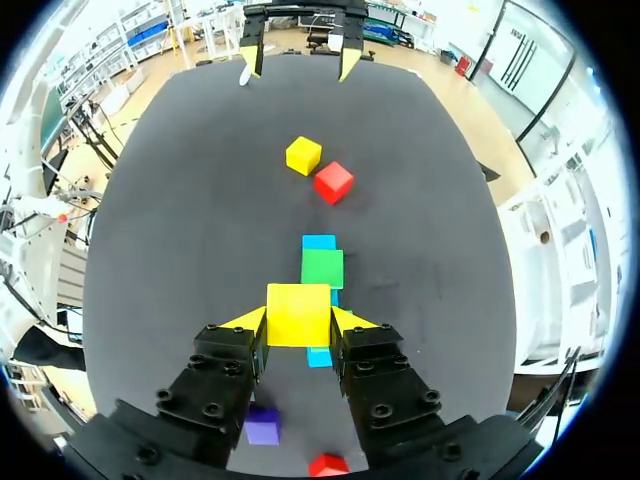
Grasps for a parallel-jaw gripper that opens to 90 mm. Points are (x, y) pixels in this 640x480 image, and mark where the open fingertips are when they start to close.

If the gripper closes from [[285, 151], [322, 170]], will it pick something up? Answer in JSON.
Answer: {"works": true}

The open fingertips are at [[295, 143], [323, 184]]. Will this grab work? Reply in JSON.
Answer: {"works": false, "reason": "blocked"}

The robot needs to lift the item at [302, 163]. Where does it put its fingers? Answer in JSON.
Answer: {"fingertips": [[288, 183], [319, 142]]}

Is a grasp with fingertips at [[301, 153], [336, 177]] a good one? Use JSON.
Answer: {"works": false, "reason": "finger_hits_object"}

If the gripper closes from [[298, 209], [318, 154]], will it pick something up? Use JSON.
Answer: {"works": false, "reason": "slips"}

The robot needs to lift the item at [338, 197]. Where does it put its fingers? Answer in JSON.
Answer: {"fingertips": [[321, 217], [342, 161]]}

